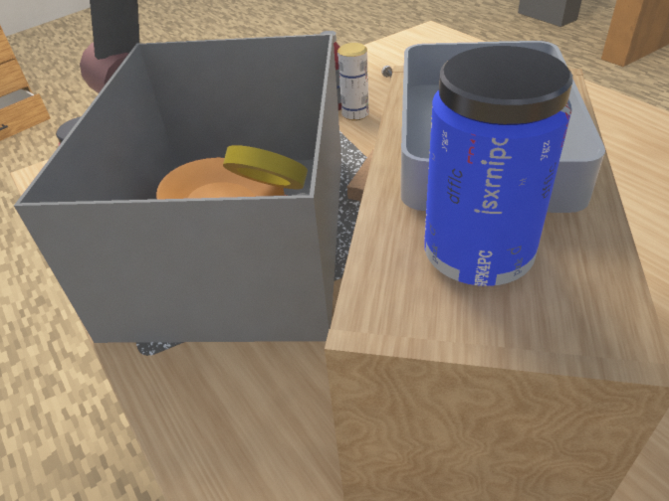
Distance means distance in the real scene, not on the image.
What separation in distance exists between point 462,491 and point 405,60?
396 mm

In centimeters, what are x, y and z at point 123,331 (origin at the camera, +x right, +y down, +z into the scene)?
(-25.9, 10.0, 67.8)

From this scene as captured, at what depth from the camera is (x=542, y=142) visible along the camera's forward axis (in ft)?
0.978

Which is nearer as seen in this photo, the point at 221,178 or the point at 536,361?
the point at 536,361

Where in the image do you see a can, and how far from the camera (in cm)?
[353, 81], 100.2 cm

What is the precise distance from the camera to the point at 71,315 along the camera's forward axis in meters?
1.593

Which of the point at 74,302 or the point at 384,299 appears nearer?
the point at 384,299

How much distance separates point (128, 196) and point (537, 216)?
62.2cm

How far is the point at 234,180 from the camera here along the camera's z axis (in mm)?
844

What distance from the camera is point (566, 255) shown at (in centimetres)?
39.4

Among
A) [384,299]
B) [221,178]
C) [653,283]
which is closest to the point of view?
[384,299]

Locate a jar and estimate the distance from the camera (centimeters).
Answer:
[494, 160], 30.4 centimeters

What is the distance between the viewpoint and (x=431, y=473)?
1.423 feet

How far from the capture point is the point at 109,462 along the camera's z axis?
1.249m

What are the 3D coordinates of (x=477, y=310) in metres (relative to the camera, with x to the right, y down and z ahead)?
(0.094, 0.040, 0.362)

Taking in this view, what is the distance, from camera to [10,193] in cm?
207.7

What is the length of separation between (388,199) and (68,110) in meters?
2.519

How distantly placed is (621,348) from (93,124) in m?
0.640

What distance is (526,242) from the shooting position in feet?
1.148
